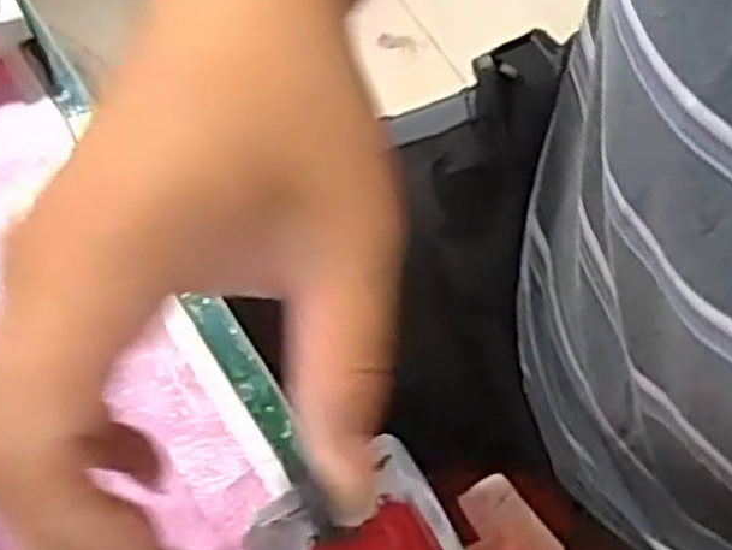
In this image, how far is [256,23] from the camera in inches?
8.73

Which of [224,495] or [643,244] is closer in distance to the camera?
[643,244]

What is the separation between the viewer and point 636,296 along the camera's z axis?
0.31 metres

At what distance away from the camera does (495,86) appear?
20.35 inches

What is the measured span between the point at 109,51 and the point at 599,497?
40.46 inches

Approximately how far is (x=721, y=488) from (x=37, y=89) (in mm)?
321

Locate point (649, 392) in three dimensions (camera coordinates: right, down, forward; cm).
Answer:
(9.9, 4.1, 33.0)

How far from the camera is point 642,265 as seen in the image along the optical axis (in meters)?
0.30

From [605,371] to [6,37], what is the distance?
0.27 meters

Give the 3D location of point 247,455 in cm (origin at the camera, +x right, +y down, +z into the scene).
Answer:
(-4.4, 6.8, 36.3)

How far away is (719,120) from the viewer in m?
0.25

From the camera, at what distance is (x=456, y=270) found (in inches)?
18.86

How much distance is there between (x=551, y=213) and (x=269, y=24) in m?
0.19

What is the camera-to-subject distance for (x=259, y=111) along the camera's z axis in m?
0.21

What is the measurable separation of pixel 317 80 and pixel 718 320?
147mm

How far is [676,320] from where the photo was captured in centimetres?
30.5

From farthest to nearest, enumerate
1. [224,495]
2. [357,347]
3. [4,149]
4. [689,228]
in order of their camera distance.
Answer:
1. [4,149]
2. [224,495]
3. [689,228]
4. [357,347]

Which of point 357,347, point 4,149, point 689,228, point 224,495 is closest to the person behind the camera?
point 357,347

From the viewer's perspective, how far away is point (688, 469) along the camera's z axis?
0.34 metres

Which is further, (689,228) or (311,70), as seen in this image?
(689,228)

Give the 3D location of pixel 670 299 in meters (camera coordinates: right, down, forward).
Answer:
(0.097, 0.008, 0.301)

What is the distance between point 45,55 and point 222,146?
0.849 ft
